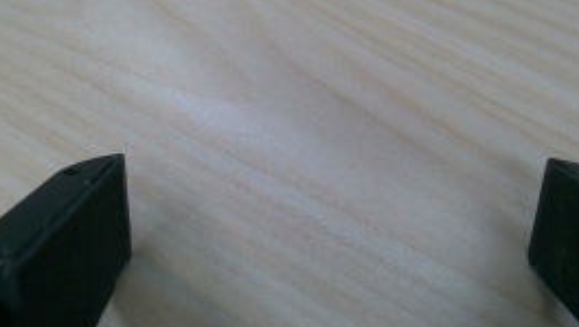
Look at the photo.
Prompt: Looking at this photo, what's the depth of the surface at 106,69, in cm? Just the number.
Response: 12.2

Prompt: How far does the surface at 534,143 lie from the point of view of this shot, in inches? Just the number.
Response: 4.5

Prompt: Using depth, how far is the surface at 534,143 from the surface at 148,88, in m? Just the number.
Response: 0.096

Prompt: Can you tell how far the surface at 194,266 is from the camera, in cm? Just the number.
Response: 10.1

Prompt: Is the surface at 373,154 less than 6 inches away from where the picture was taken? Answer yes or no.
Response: yes

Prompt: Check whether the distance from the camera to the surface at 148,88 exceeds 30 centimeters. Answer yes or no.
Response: no

